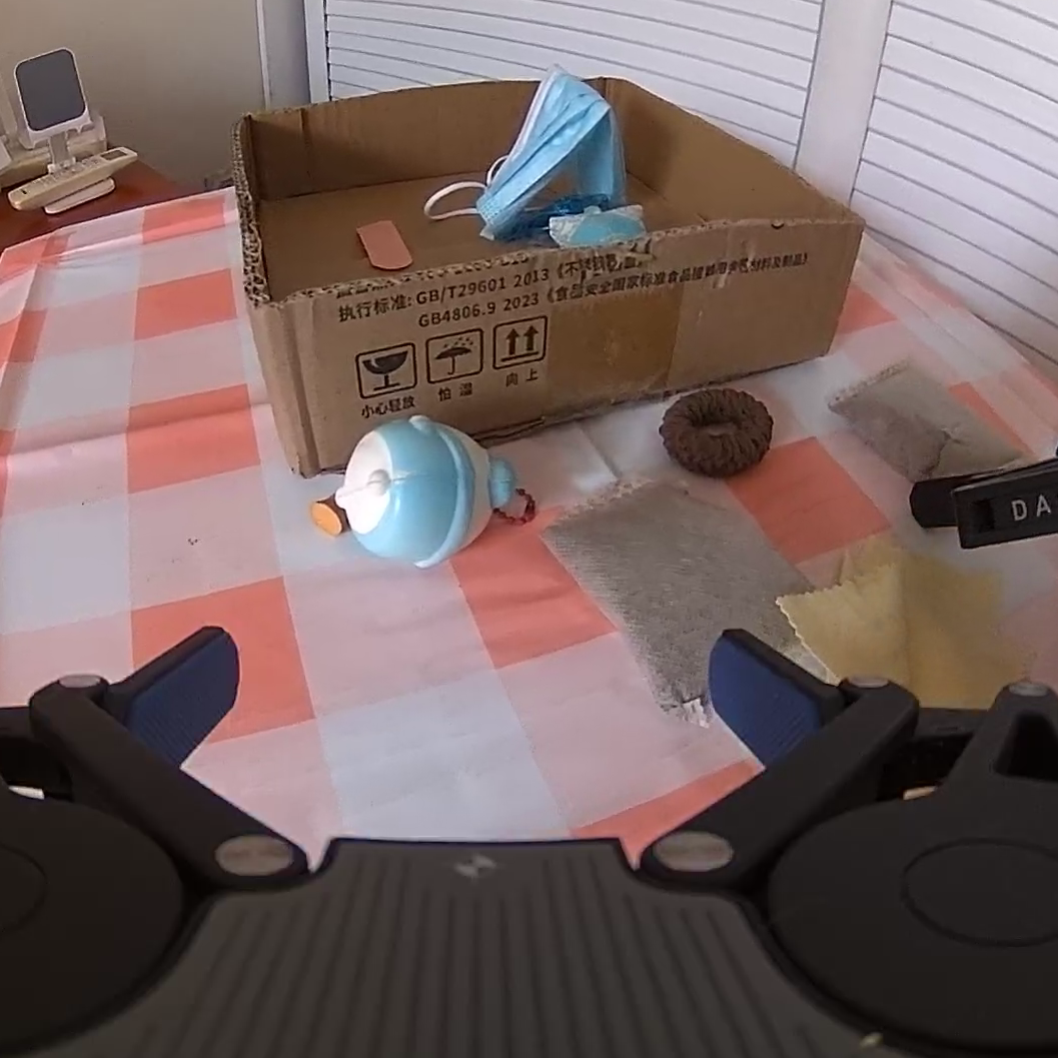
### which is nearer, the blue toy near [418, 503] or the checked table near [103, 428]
The blue toy

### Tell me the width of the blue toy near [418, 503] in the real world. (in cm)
Approximately 4.7 cm

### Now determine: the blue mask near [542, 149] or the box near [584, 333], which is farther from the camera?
The blue mask

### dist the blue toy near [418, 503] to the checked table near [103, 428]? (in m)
Approximately 0.165 m

